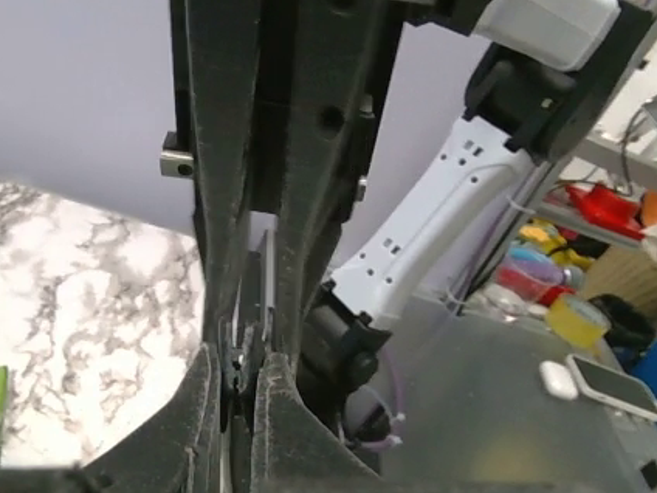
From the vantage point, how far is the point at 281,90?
0.596ft

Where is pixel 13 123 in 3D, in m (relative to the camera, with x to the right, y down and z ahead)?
(-0.401, -0.157, 0.747)

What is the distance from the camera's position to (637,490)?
2.470 ft

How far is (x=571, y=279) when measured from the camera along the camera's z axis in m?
1.082

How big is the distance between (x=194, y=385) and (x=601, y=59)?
1.454ft

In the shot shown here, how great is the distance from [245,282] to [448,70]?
2.076ft

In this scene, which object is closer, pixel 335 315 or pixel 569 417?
pixel 335 315

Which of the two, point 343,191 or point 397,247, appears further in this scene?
point 397,247

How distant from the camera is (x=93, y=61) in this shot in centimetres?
71.6

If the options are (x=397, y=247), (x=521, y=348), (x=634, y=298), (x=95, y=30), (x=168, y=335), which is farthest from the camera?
(x=634, y=298)

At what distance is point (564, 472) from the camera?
726 millimetres

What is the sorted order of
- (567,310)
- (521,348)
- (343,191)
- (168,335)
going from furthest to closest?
(567,310)
(521,348)
(168,335)
(343,191)

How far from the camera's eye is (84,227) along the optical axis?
728 mm

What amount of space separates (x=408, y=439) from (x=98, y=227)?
1.476 ft

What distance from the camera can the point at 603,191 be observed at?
4.757ft

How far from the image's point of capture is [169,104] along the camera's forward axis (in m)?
0.751

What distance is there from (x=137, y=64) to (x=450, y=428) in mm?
566

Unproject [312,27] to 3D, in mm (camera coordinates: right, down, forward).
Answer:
(-5, -59, 168)

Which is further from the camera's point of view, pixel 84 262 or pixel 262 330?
pixel 84 262

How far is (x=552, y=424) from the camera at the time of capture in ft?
2.604

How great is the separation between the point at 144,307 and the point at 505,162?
1.314 feet

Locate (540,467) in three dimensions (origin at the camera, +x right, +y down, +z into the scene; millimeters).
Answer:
(247, 259, 715)

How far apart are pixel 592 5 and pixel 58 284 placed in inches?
21.44
